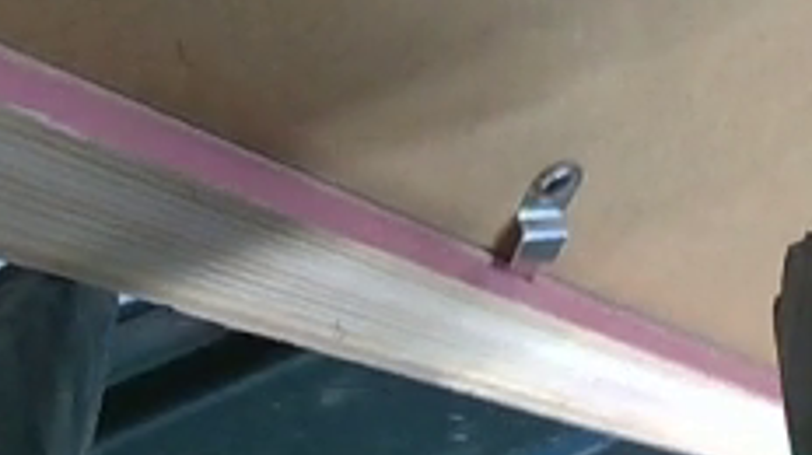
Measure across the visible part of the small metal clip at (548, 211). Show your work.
Actual size ≈ 1.8 cm
Edge pixels: (519, 270), (573, 161)
Size in the image = sqrt((573 - 519)^2 + (270 - 161)^2) = 122 px
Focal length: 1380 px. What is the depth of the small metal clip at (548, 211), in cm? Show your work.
Depth = focal length * actual size / size in the image = 1380 * 1.8 / 122 = 20.4 cm
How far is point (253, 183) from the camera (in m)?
0.150
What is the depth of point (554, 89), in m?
0.176
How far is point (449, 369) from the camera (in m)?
0.189
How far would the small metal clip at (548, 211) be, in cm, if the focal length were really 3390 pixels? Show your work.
Depth = focal length * actual size / size in the image = 3390 * 1.8 / 122 = 50.0 cm
